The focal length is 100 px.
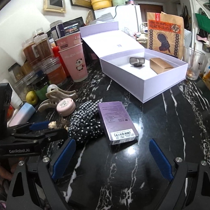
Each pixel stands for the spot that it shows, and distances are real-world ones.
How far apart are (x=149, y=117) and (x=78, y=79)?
277 millimetres

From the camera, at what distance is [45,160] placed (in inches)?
2.70

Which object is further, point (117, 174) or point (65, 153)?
point (117, 174)

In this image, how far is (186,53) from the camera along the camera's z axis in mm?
209

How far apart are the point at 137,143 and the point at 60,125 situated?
156 mm

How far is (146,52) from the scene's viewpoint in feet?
1.247

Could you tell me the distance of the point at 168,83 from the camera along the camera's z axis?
22.1 centimetres

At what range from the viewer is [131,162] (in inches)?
5.18

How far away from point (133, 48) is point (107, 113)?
33.6 centimetres

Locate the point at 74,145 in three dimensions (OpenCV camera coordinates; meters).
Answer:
(-0.038, 0.049, 0.110)

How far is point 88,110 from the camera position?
202 mm

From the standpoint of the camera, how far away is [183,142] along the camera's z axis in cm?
12.6

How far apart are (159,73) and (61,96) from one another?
30.5 cm

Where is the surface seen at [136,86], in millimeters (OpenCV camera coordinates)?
(69, -43, 212)

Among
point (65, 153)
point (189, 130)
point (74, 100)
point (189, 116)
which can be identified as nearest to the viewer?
point (65, 153)

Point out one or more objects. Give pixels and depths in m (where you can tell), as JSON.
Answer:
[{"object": "open lilac box", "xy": [145, 75]}, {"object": "gold carton", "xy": [160, 65], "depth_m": 0.260}, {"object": "orange paper bag", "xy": [165, 32], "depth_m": 0.262}, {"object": "glass", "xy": [193, 64]}, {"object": "grey cap", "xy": [136, 61], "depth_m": 0.332}, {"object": "purple flat box", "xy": [117, 122], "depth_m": 0.164}]

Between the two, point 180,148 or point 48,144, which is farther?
point 48,144

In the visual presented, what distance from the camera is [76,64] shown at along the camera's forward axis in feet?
1.006
